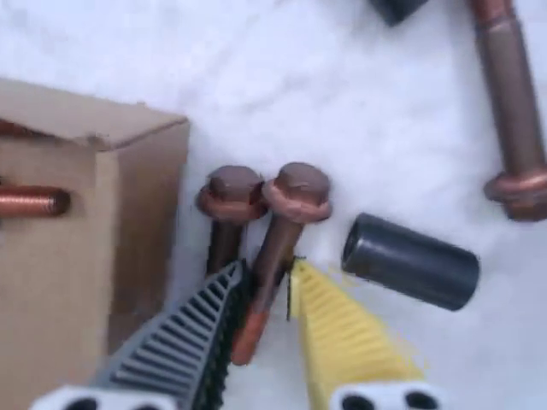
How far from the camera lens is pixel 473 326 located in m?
0.140

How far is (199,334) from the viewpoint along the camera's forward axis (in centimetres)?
9.4

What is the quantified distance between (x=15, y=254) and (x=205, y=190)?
8.0 cm

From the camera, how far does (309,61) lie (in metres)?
0.108

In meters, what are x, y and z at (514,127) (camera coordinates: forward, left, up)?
(0.101, -0.063, 0.020)

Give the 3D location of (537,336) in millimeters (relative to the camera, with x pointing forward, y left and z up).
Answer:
(139, -95, -47)

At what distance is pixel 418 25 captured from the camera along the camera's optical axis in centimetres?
10.2

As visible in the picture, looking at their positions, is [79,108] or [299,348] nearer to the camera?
[79,108]

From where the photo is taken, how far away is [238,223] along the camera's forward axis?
0.120 metres

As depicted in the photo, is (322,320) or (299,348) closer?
(322,320)

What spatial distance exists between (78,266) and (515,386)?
0.568 ft

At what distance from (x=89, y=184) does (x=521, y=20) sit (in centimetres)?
13.5

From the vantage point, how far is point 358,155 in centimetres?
11.8

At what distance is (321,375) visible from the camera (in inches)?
3.32

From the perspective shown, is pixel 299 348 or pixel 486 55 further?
pixel 299 348

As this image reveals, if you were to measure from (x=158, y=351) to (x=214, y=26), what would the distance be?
0.085m

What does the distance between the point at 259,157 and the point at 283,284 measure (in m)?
0.047

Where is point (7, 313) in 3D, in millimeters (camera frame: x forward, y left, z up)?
(152, 105, -43)

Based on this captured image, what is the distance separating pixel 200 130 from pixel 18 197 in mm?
62

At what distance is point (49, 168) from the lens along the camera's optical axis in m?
0.127

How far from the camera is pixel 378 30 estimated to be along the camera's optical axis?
0.339 feet
